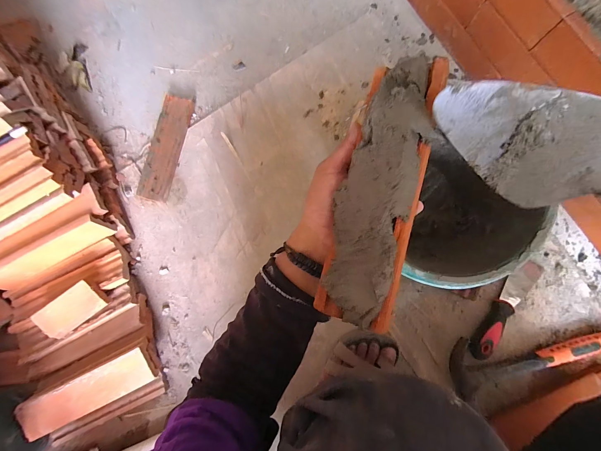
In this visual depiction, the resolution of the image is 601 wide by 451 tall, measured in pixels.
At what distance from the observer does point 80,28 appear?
24.55 inches

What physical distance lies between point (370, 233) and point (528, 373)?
0.477 metres

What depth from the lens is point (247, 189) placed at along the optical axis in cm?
55.0

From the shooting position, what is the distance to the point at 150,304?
52.8 cm

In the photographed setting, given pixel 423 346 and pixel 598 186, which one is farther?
pixel 423 346

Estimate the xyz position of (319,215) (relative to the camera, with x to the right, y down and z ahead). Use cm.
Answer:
(1.7, -0.9, 24.6)

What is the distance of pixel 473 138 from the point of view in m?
0.197

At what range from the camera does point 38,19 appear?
0.643 metres

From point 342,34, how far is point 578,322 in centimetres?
70.5

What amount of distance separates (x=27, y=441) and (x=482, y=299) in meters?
0.808

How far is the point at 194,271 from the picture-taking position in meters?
0.538

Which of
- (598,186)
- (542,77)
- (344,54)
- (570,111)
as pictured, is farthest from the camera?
(344,54)

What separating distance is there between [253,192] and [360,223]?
0.363 metres

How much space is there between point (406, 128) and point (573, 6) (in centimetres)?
38.0

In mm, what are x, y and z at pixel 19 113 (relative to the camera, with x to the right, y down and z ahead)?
(-461, -183, 444)

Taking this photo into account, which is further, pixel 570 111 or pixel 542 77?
pixel 542 77

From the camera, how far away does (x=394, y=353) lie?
0.468 m

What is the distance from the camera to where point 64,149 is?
1.614 feet

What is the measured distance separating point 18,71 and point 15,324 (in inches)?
17.93

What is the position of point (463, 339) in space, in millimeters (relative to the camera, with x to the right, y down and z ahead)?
(288, 201, 480)

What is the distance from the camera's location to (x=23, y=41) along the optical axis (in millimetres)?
588

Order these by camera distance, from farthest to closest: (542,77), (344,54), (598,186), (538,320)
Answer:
1. (344,54)
2. (538,320)
3. (542,77)
4. (598,186)
